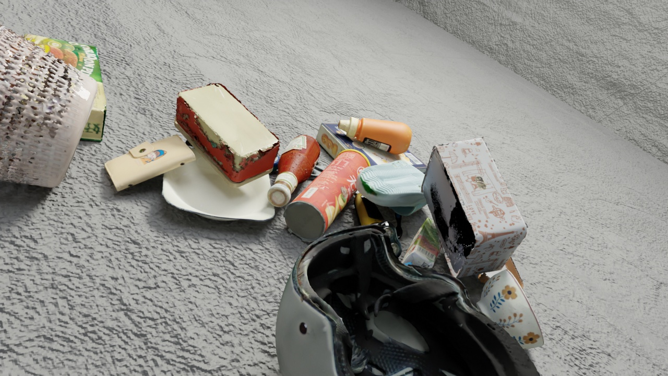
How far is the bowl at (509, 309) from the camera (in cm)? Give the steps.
Endpoints: (490, 277), (540, 346)
Physical size ~ 12.2 cm
Size in the image = sqrt((540 - 490)**2 + (346 - 277)**2) = 85 px
Focal length ~ 480 px
Depth = focal length * physical size / size in the image = 480 * 12.2 / 85 = 68.9 cm
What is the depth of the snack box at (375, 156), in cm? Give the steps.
Endpoints: (317, 132), (424, 171)
Physical size ~ 24.2 cm
Size in the image = sqrt((424 - 317)**2 + (171 - 132)**2) = 114 px
Depth = focal length * physical size / size in the image = 480 * 24.2 / 114 = 101.9 cm
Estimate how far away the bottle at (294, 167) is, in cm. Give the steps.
Endpoints: (308, 135), (277, 207)
Physical size ~ 13.0 cm
Size in the image = sqrt((308 - 277)**2 + (207 - 135)**2) = 78 px
Depth = focal length * physical size / size in the image = 480 * 13.0 / 78 = 80.0 cm
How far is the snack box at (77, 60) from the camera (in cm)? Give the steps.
Endpoints: (41, 36), (100, 142)
Physical size ~ 19.7 cm
Size in the image = sqrt((100 - 41)**2 + (142 - 36)**2) = 121 px
Depth = focal length * physical size / size in the image = 480 * 19.7 / 121 = 78.1 cm
